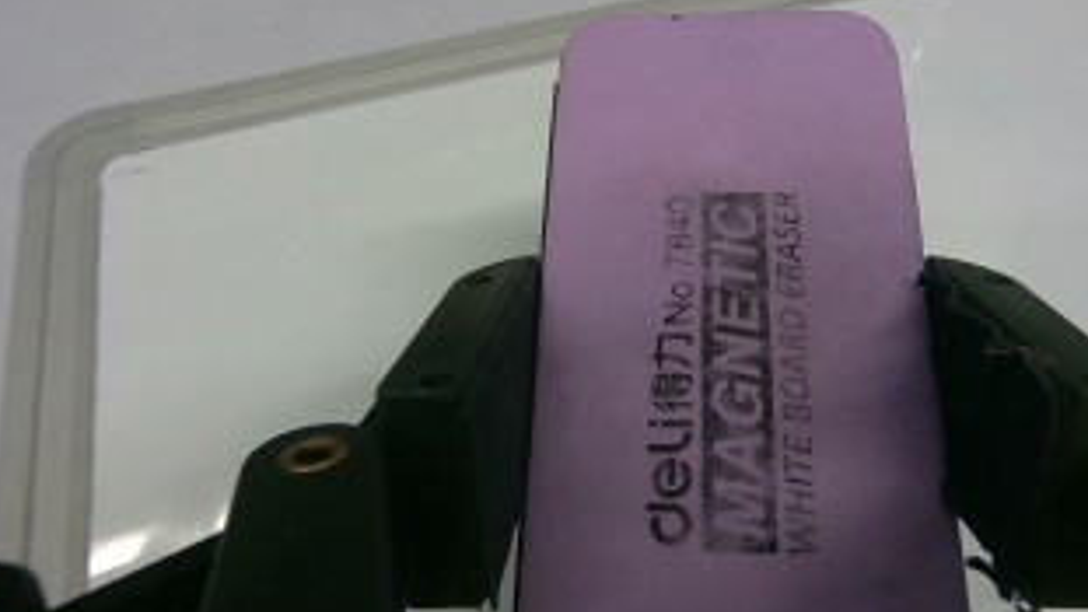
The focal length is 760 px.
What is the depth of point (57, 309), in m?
0.176
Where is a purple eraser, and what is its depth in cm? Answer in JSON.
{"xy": [743, 564], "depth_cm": 7.7}
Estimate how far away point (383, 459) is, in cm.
6.5
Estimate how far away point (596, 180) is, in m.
0.095
